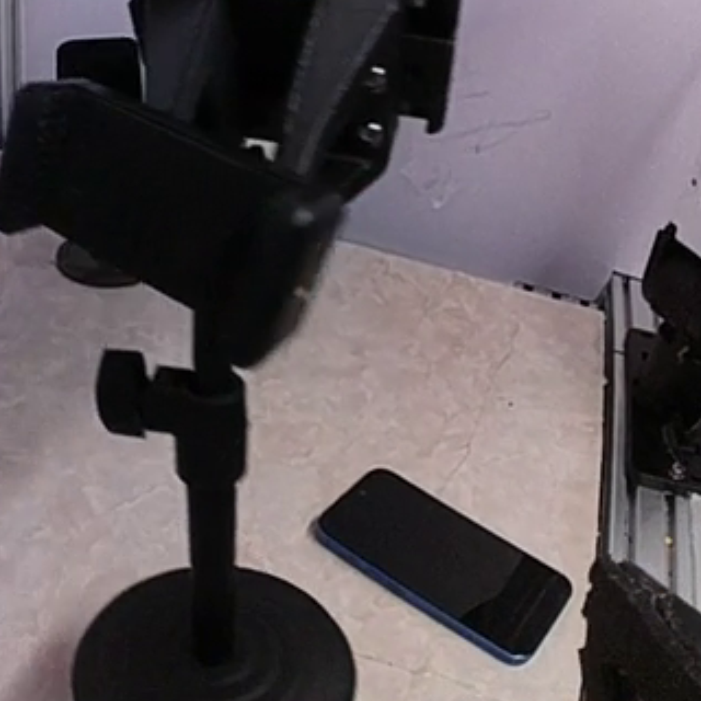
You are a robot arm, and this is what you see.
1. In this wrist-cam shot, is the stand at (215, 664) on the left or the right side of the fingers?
Left, no doubt.
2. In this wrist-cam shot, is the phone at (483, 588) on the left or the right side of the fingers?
Right, no doubt.
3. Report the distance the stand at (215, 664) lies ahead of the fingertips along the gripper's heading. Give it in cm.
10.8 cm along the approach axis.
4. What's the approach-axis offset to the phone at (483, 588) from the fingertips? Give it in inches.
Around 7.9 in to go.
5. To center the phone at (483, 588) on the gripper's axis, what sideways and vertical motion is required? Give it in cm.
It's 12.9 cm right and 25.6 cm down in the gripper's frame.
